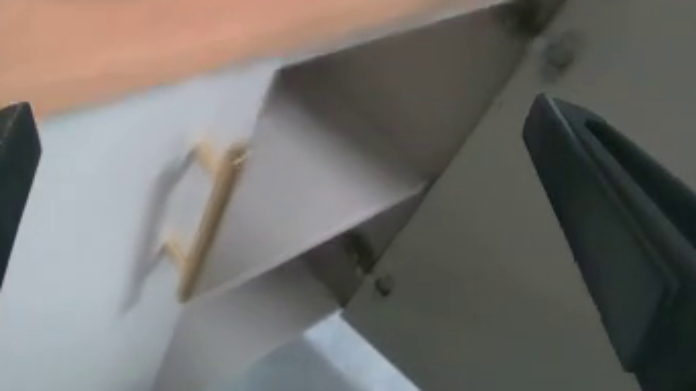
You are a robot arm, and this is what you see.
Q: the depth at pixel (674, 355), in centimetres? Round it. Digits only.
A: 10
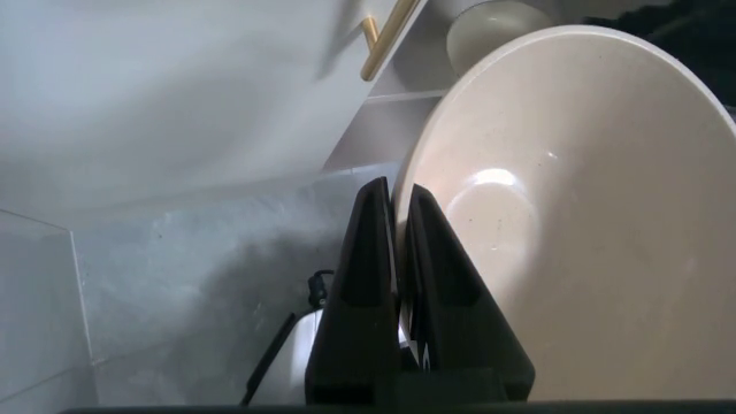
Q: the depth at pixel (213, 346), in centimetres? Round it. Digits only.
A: 71
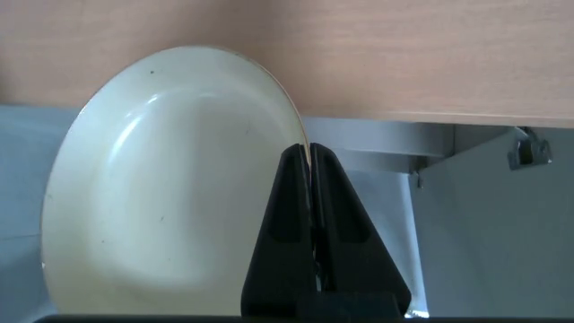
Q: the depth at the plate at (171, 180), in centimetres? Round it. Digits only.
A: 17
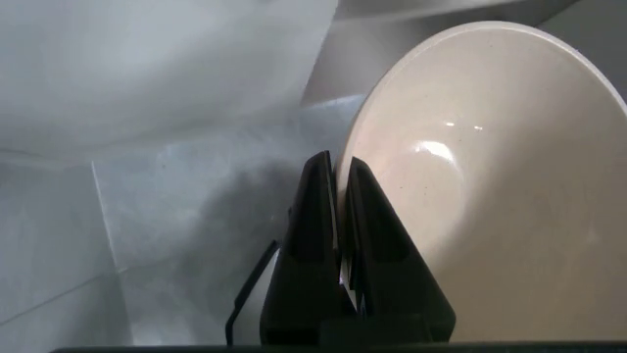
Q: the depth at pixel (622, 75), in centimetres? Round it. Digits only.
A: 42
